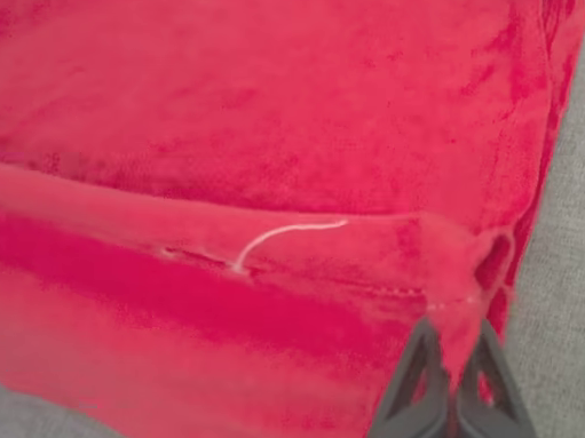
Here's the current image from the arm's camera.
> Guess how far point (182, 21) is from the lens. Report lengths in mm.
284 millimeters
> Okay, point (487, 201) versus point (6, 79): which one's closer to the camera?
point (487, 201)
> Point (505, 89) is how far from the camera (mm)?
205 millimeters
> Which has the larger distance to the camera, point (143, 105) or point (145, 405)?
point (143, 105)
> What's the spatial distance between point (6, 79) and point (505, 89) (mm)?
232 millimeters
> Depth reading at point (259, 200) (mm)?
222 millimeters
